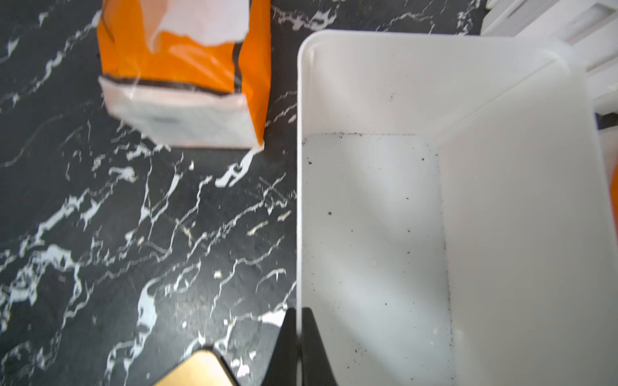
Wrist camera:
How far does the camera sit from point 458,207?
about 16.2 cm
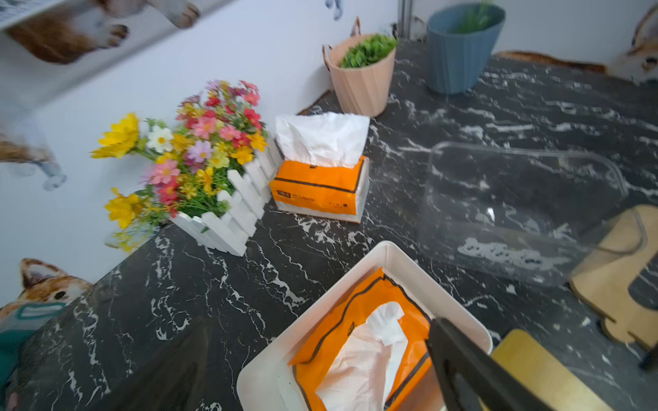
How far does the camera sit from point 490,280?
about 30.8 cm
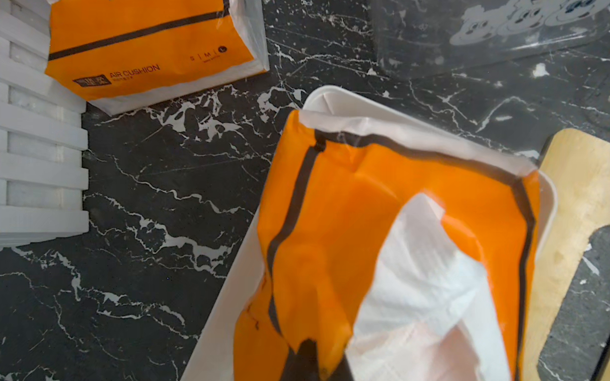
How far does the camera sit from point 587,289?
about 21.6 cm
